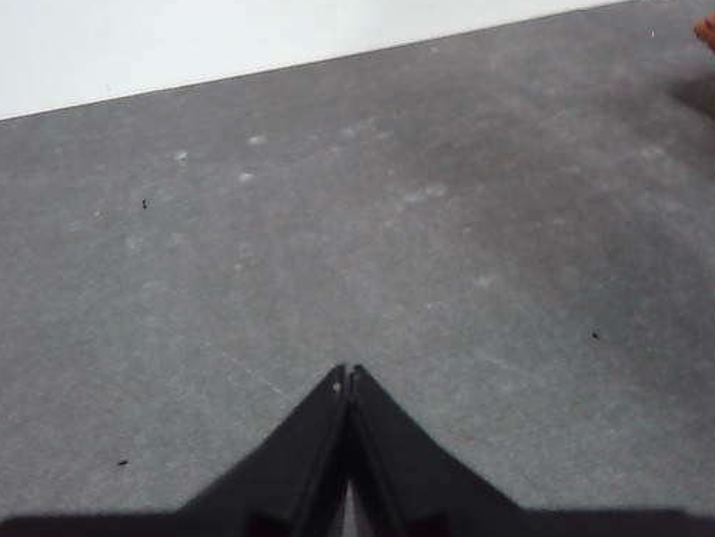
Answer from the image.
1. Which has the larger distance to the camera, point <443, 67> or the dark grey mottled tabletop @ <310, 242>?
Point <443, 67>.
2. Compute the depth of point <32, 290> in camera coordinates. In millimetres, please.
404 mm.
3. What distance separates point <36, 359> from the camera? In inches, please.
13.6 in.
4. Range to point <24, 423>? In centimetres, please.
30.7 cm.
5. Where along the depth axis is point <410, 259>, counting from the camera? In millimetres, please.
383 mm.
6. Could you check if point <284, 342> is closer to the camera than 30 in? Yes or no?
Yes.
